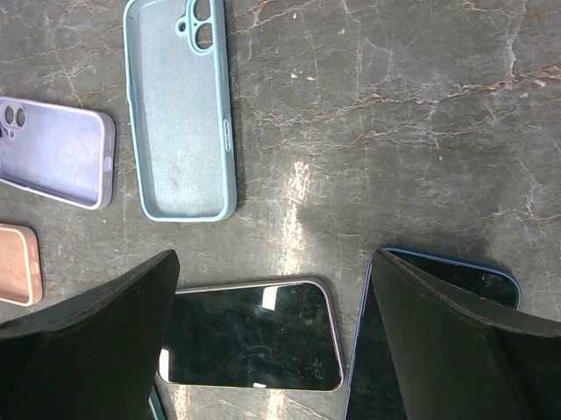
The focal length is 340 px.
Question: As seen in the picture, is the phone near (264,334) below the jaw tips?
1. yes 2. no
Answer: 1.

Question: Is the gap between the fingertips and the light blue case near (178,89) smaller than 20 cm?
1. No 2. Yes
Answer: 2.

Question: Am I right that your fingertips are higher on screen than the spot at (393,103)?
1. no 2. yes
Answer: 1.

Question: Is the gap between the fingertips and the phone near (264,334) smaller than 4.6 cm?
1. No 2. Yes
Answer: 1.

